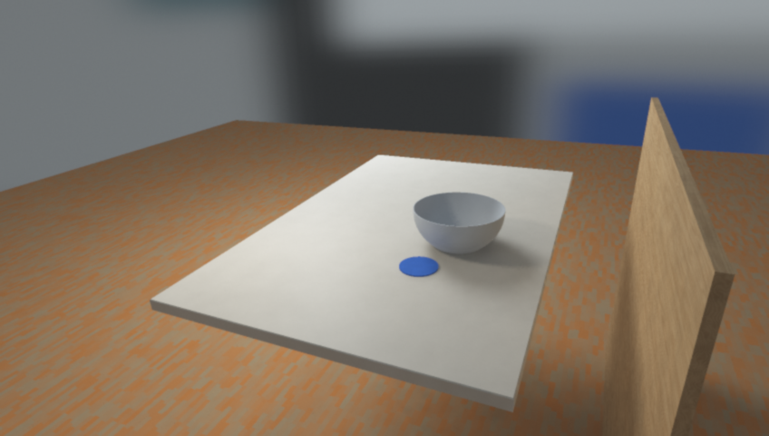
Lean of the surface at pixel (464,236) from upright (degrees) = 12
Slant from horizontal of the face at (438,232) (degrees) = 80
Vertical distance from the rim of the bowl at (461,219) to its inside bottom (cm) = 9.8
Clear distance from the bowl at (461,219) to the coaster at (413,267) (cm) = 3.8
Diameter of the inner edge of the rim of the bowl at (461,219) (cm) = 23.6
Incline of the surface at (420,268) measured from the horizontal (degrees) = 0
